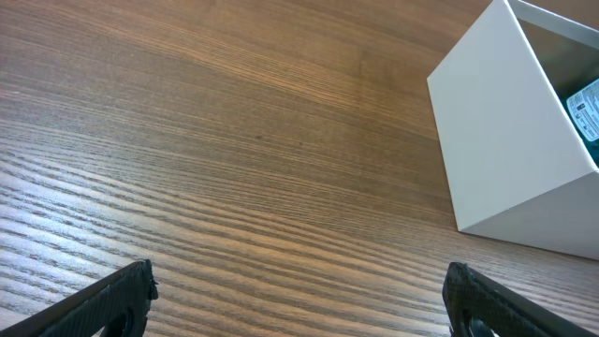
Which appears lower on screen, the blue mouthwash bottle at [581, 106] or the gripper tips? The gripper tips.
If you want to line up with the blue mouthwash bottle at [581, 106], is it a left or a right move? Right.
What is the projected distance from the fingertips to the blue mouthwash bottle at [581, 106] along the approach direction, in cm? 23.2 centimeters.
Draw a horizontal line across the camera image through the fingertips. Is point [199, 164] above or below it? Above.
